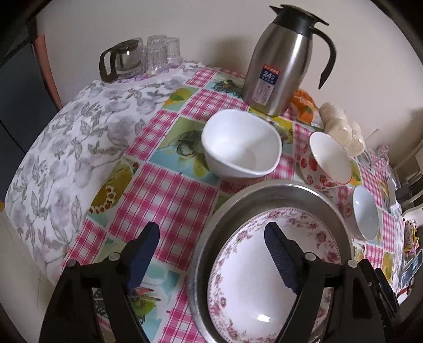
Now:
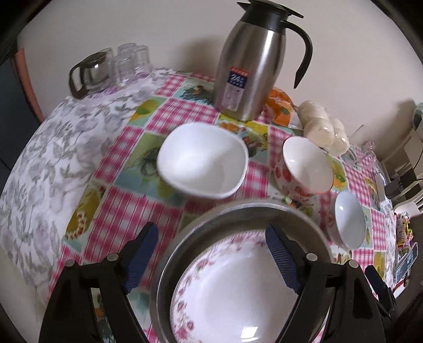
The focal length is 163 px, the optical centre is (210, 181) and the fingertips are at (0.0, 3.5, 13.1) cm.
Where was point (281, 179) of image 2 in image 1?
[307, 168]
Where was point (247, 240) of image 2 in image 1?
[282, 217]
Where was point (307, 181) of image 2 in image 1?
[329, 175]
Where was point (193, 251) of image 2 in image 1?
[234, 223]
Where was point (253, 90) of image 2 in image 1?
[281, 88]
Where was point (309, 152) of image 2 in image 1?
[333, 147]
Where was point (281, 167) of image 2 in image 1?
[307, 158]
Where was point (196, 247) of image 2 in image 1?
[237, 218]
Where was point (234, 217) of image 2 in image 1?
[271, 194]
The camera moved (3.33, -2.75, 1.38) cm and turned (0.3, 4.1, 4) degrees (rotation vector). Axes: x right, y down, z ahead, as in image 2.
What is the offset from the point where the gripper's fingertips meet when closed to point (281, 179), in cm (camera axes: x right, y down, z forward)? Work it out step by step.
Same point in image 1: (307, 168)
Lens distortion: too large to triangulate
Depth by eye ~ 24.2 cm
Right of the camera ~ 11.3 cm
Down from the camera ~ -0.4 cm
From the fingertips = (right, down, depth) - fingertips = (11.3, -0.4, 24.2) - (0.0, 3.5, 13.1) = (11.3, -3.9, 11.1) cm
Would the fingertips close on that exact spot? no
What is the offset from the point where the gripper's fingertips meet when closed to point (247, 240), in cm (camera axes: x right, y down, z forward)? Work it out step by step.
Same point in image 1: (282, 217)
Lens distortion: small
Without the rotation = (282, 217) rotated by (-0.3, -4.1, -4) degrees = (271, 212)
Shift in y = 212 - 240 = -28 px
Pixels from centre = 212 - 181 = 31 px
Depth = (focal length * move down - pixels from centre * move ahead) / shift = (163 * (-2.75) - 31 * 1.38) / (-28) = (-448.25 - 42.78) / (-28) = -491.03 / (-28) = 17.5 cm
Right of the camera ~ 4.3 cm
Down from the camera ~ 6.9 cm
From the fingertips = (right, down, depth) - fingertips = (4.3, 6.9, 17.5) - (0.0, 3.5, 13.1) = (4.3, 3.4, 4.4) cm
Would the fingertips close on that exact spot? no
